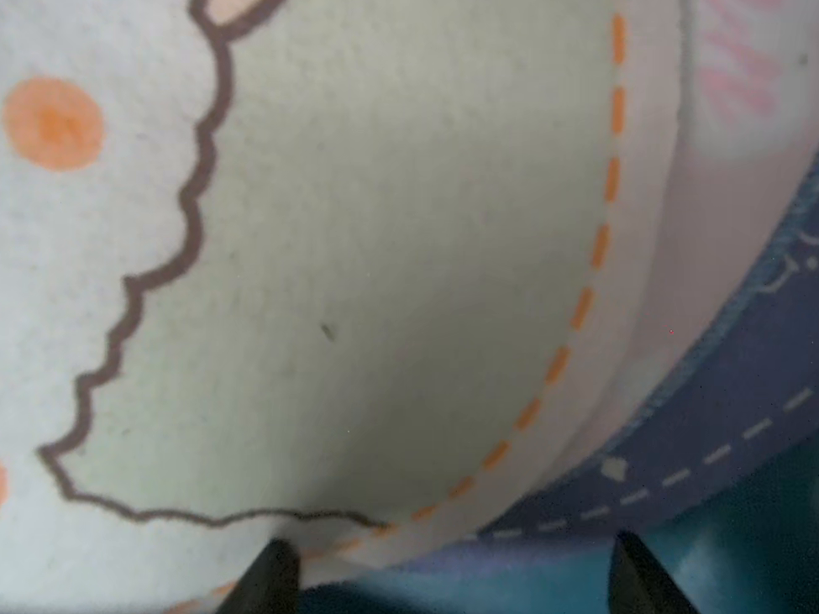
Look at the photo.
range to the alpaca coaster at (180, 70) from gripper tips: 0.08 m
